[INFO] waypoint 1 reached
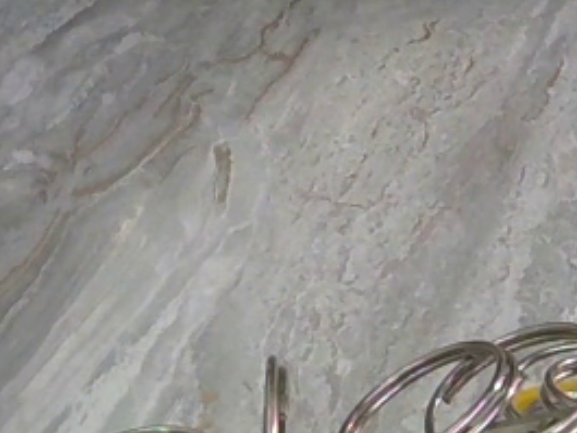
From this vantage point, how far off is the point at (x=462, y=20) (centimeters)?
30.4
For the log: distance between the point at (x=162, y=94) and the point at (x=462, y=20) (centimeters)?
11.0
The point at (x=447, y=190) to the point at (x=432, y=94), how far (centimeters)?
3.9
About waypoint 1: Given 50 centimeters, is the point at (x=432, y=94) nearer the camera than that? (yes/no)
yes
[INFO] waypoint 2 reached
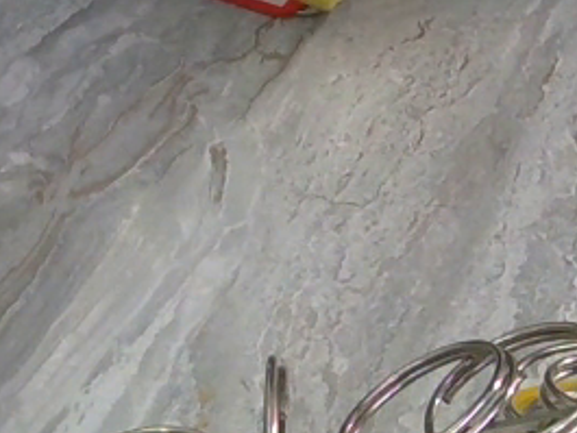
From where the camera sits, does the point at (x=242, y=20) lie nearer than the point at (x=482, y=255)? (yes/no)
no
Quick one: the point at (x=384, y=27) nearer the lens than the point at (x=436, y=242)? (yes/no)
no
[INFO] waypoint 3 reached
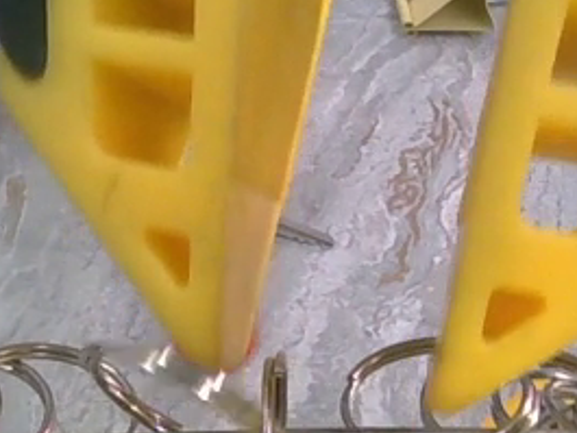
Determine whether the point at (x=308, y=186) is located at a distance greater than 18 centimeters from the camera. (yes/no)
yes
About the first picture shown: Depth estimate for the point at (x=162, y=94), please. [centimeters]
30.1
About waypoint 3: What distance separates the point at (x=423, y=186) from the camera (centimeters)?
27.0
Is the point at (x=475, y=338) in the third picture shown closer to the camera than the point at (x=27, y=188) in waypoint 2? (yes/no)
yes
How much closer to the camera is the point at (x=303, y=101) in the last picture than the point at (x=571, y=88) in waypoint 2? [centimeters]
16.5
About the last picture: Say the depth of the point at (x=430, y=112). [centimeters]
28.8
